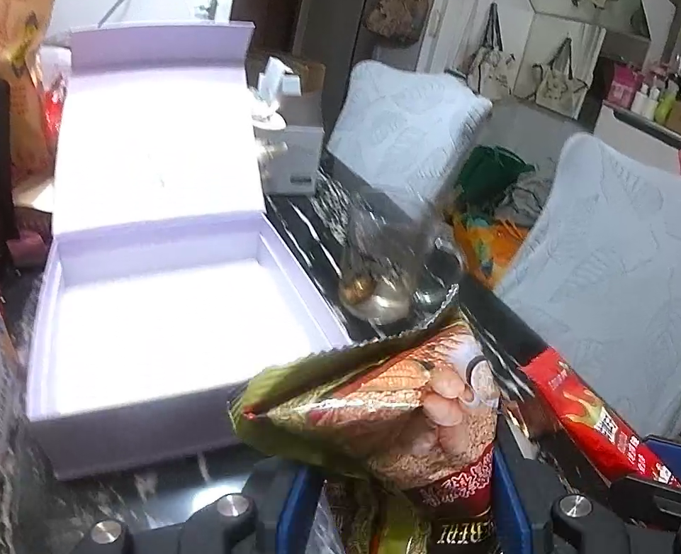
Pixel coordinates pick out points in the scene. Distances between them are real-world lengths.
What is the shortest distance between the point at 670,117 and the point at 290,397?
5.977 ft

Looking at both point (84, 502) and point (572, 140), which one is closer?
point (84, 502)

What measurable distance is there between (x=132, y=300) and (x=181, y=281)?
0.054 metres

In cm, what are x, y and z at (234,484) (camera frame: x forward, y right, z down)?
(24.8, -7.0, 12.9)

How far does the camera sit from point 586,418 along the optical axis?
0.156 m

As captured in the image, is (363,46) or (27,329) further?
(363,46)

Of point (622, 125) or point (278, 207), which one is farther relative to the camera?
point (622, 125)

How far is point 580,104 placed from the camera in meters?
2.247

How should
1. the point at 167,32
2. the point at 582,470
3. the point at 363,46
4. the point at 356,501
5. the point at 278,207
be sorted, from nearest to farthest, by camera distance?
the point at 356,501 < the point at 582,470 < the point at 167,32 < the point at 278,207 < the point at 363,46

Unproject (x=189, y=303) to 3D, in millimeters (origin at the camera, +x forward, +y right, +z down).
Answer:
(388, -141, 22)

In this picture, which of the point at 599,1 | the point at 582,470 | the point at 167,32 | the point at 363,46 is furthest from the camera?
the point at 363,46

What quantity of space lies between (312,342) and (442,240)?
145 mm

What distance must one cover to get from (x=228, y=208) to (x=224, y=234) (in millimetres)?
26

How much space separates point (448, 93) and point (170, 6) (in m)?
0.698

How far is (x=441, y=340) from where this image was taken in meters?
0.111

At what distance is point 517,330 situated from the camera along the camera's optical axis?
440mm

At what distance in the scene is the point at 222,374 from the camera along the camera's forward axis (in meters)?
0.322

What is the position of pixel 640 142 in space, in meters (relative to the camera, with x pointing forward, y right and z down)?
(1.345, 1.143, -0.554)

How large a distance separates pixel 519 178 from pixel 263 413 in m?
2.247

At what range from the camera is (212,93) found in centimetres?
46.5

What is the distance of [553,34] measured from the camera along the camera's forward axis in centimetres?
203.5

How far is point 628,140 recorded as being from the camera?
4.585 ft

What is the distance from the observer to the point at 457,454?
0.086 metres
